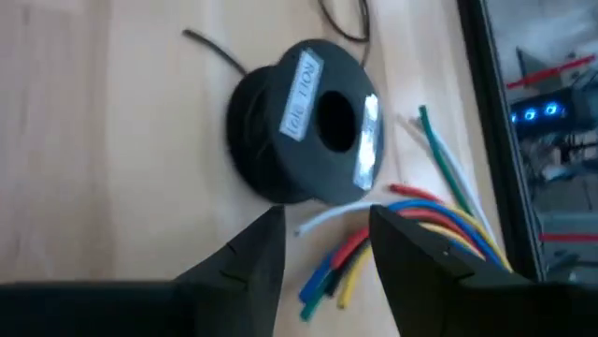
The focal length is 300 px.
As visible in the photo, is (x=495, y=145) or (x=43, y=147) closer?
(x=43, y=147)

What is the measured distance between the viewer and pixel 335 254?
0.142 metres

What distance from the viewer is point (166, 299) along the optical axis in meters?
0.033

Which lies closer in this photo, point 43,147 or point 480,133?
point 43,147

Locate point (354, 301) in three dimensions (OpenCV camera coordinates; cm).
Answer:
(3.0, 7.2, 15.8)

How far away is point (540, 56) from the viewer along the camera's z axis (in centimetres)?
324.5

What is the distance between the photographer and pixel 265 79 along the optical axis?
0.136 m

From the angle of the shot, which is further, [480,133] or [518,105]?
[518,105]

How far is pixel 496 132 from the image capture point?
0.932 feet

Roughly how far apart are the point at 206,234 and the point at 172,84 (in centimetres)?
6.2

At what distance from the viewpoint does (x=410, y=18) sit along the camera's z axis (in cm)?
24.7

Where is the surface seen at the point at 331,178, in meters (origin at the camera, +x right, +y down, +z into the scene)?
(0.013, 0.005, 0.115)

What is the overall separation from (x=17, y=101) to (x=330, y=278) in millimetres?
131

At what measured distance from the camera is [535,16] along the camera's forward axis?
11.058ft

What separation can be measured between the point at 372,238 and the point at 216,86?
3.60 inches

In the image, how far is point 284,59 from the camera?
10.9 cm

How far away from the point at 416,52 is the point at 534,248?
206 mm

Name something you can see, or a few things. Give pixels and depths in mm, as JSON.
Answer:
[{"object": "glossy spool", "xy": [304, 122], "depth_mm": 110}]
